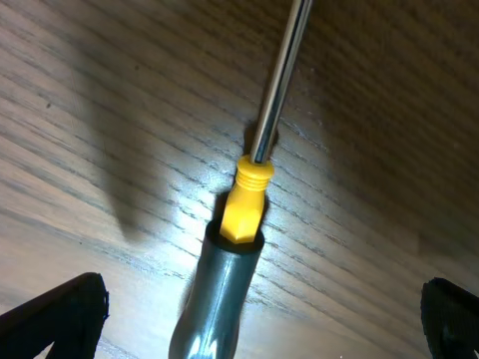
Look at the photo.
how far away is the screwdriver from the camera in this shot
Measure in centimeters.
Estimated at 10 cm.

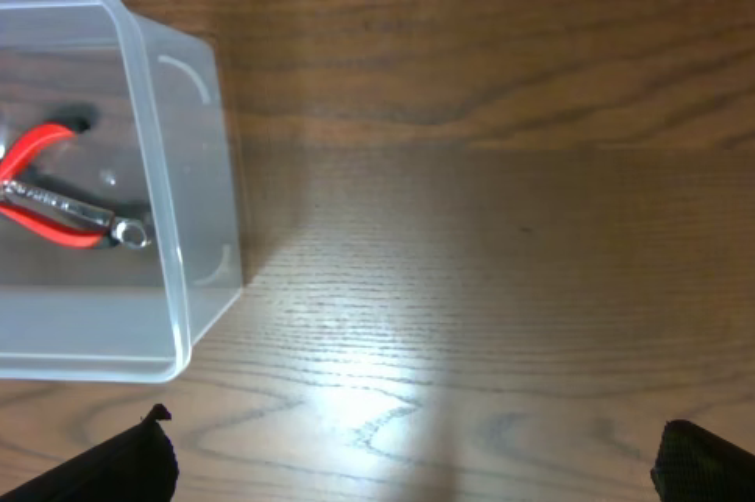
how far away is the container at (38,311) from the camera in this shot
Measure in centimeters.
Estimated at 35 cm.

